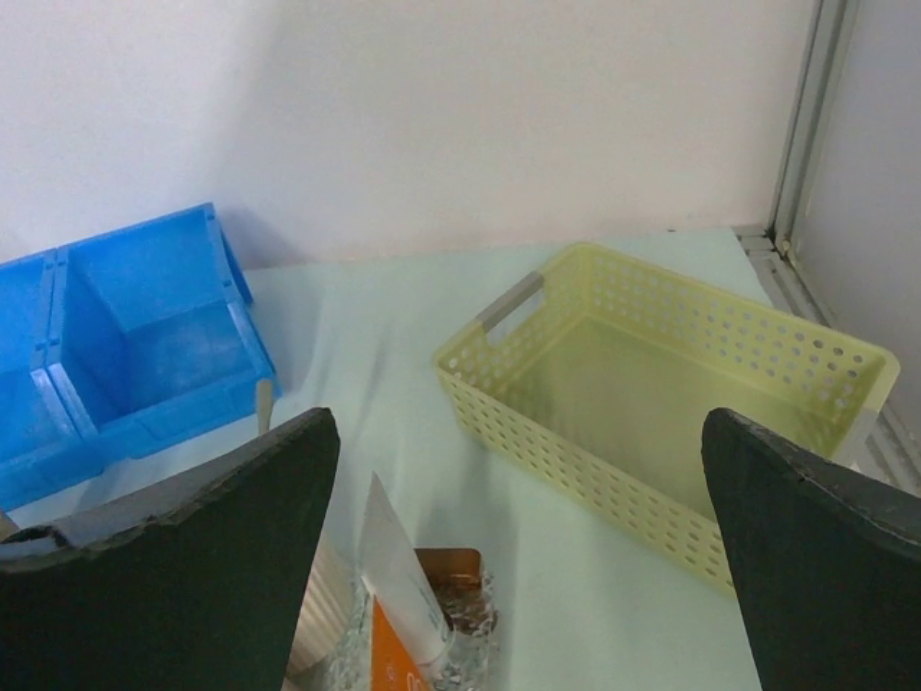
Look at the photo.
How close are the fingertips to the yellow basket at (587, 370), distance-wise?

Approximately 0.43 metres.

